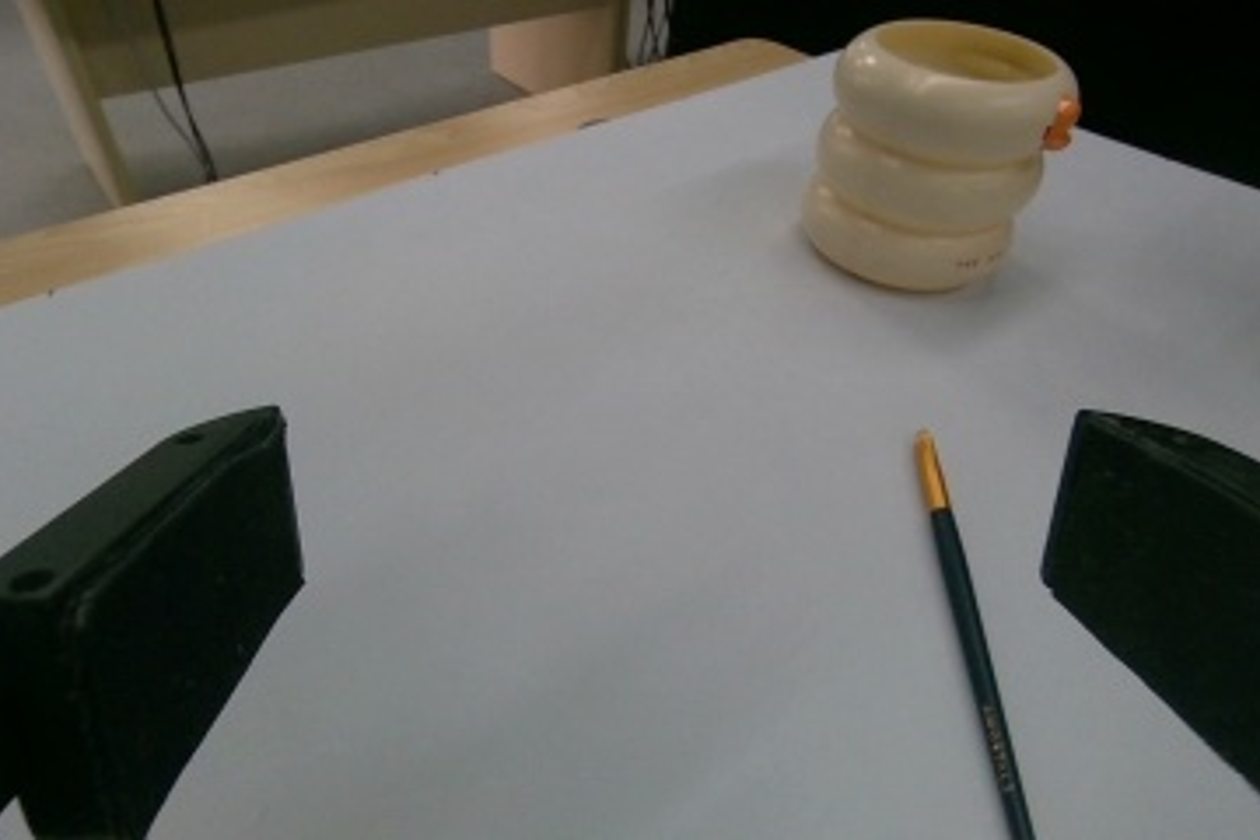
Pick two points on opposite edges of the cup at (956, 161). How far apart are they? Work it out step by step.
True span ≈ 10.0 cm
Opposite edges: (820, 131), (1042, 181)
Apparent span = √((1042 − 820)² + (181 − 131)²) = 228 px
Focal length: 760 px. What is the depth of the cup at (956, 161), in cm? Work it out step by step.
Distance from the camera = focal length × true span ÷ apparent span = 760 × 10.0 ÷ 228 = 33.3 cm
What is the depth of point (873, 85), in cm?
32.2
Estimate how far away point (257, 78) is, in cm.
221.1
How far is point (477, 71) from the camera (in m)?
2.301
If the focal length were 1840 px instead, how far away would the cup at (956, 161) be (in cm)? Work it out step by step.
Distance from the camera = focal length × true span ÷ apparent span = 1840 × 10.0 ÷ 228 = 80.7 cm
